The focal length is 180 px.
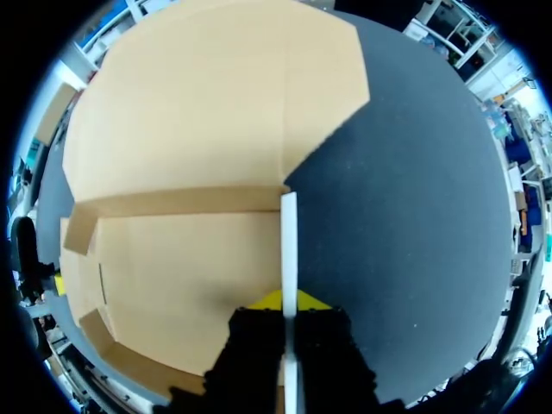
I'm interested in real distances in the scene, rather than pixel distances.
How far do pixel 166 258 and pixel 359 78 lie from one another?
9.16 inches

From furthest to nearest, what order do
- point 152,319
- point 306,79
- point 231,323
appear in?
point 306,79, point 152,319, point 231,323

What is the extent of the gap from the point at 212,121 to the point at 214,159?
35mm

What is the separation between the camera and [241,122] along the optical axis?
114mm

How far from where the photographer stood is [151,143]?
0.362 feet

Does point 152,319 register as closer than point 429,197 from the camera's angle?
Yes

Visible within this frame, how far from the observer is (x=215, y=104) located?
114mm

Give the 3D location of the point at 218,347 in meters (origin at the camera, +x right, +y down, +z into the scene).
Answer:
(-0.049, 0.088, 0.097)

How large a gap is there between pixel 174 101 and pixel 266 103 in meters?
0.090

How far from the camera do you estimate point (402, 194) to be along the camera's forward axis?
12.1 cm

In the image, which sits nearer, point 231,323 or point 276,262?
point 231,323

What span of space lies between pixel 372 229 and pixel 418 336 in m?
0.121

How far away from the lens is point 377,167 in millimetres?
122

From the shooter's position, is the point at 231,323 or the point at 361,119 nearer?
the point at 231,323

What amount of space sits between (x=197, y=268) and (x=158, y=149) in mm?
101

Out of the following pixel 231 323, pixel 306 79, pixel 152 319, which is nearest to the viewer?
pixel 231 323

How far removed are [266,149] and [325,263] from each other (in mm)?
86

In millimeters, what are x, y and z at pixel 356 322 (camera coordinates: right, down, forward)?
(49, 73, 110)

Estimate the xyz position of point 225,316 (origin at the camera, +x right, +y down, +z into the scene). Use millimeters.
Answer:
(-42, 63, 103)

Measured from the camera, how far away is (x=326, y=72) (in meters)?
0.125

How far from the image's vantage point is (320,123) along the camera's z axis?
0.122m

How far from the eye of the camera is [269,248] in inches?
4.43

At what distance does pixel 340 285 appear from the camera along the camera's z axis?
11.2cm
